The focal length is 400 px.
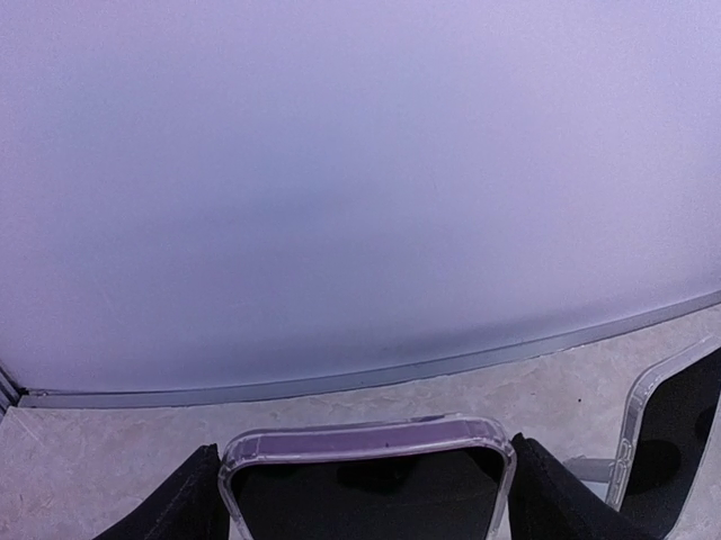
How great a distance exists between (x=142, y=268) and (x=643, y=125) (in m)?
0.449

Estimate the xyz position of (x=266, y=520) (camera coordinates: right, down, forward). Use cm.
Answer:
(-2.4, 6.3, 8.5)

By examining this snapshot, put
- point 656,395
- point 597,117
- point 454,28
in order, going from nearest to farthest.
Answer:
1. point 656,395
2. point 454,28
3. point 597,117

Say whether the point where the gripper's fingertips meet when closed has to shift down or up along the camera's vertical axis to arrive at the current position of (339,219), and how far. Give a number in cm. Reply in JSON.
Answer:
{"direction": "up", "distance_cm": 8.9}

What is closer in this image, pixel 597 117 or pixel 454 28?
pixel 454 28

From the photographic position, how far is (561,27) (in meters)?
0.226

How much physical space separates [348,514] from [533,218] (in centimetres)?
29.2

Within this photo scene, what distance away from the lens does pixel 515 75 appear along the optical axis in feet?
0.808

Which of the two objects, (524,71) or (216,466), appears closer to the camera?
(216,466)

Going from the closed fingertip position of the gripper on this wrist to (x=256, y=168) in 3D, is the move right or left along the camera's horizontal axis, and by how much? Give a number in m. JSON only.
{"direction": "left", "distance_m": 0.075}

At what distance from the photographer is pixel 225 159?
260 mm

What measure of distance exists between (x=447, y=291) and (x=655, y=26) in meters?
0.303

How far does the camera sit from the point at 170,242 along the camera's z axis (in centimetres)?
29.0

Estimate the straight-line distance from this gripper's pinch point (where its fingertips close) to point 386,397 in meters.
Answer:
0.254

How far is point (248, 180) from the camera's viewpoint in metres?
0.271

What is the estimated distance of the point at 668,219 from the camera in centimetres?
33.1

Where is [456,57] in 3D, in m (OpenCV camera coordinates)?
(0.064, -0.144, 0.237)

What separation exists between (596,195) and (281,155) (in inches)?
10.54

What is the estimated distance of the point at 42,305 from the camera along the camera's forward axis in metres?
0.307

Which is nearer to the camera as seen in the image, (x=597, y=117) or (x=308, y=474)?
(x=308, y=474)

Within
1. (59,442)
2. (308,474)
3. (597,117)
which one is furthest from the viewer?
(59,442)

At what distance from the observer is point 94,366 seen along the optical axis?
0.356 meters

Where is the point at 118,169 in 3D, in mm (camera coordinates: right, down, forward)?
(-180, -75, 251)

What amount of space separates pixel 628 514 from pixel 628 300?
0.312 meters

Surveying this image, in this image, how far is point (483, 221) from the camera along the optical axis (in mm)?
310

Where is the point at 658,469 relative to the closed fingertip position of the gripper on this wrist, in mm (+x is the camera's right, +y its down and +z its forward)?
(143, 46, 44)

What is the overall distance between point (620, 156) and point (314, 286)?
290 mm
